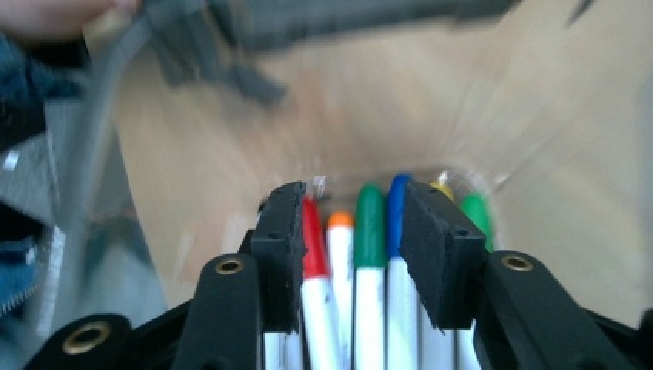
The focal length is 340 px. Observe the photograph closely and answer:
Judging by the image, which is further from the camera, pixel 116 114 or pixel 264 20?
pixel 116 114

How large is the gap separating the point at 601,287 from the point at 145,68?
0.334 metres

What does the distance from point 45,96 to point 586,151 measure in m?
0.380

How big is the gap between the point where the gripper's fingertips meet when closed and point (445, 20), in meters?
0.070

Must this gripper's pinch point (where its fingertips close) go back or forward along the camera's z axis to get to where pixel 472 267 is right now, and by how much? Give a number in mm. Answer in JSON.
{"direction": "back", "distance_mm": 40}

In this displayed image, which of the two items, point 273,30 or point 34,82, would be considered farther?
point 34,82

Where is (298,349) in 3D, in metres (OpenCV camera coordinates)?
(-0.013, 0.079, 0.160)

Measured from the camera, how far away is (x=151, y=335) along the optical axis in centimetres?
6.1

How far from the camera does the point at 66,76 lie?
258 mm

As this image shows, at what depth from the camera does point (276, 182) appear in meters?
0.217

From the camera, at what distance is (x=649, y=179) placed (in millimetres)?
182

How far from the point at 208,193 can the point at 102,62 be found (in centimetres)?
13.3

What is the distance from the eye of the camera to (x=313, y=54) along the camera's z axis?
0.246m

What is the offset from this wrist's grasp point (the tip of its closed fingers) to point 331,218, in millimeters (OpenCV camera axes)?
(-6, 12, 74)

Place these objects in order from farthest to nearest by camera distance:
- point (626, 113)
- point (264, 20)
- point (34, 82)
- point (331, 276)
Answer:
point (34, 82) → point (626, 113) → point (331, 276) → point (264, 20)

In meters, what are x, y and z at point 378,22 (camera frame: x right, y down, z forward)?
(0.018, -0.055, 0.113)

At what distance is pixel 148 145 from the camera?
0.241m

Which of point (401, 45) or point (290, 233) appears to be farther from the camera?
point (401, 45)

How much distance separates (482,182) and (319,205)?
0.320 feet

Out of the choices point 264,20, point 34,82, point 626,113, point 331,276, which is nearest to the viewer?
point 264,20

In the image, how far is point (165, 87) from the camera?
0.257 metres

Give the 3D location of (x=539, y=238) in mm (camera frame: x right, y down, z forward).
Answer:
(117, 29, 181)

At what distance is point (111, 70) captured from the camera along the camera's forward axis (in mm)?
95

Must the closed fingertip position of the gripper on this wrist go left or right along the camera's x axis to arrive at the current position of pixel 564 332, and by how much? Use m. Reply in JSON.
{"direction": "right", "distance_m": 0.029}

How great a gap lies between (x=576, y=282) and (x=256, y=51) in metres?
0.191

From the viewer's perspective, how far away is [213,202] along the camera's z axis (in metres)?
0.219

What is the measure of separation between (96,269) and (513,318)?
30.1cm
